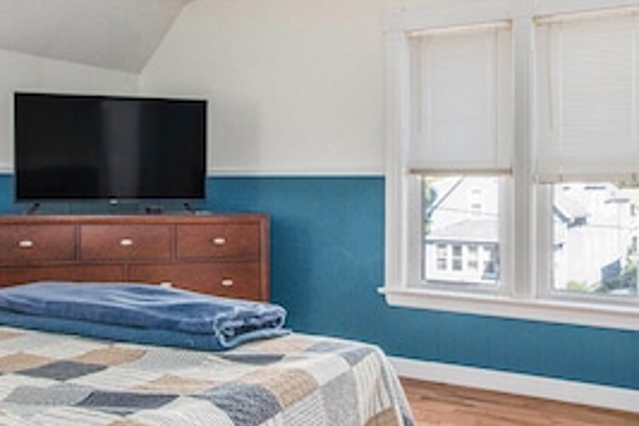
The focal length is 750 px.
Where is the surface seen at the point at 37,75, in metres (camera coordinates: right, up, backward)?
(-1.83, 0.90, -4.93)

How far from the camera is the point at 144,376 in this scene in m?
2.11

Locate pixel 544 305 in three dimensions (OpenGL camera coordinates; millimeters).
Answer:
(1182, -479, -3874)

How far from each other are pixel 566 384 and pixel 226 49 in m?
3.01

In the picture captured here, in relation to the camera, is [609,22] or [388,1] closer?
[609,22]

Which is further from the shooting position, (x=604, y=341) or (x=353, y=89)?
(x=353, y=89)

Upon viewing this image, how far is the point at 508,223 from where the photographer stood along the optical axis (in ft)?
13.2

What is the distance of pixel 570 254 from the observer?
3.90 m

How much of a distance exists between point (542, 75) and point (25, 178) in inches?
120

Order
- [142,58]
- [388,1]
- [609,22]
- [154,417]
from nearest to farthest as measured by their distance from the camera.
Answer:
[154,417]
[609,22]
[388,1]
[142,58]

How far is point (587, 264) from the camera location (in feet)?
12.7

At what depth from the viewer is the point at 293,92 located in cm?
479

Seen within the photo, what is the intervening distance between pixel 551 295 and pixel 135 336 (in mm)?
2343

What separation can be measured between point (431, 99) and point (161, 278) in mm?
1907

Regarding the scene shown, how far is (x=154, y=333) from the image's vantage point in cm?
246

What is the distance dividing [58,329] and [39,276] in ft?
5.81

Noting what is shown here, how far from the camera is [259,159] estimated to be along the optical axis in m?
4.96

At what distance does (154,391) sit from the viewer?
1.96m

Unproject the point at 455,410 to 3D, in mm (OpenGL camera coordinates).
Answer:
(688, -985, -3737)

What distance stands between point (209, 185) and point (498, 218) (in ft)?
6.89

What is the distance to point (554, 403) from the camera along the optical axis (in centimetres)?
383

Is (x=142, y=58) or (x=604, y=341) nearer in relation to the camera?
(x=604, y=341)

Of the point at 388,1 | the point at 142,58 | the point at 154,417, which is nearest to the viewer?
the point at 154,417
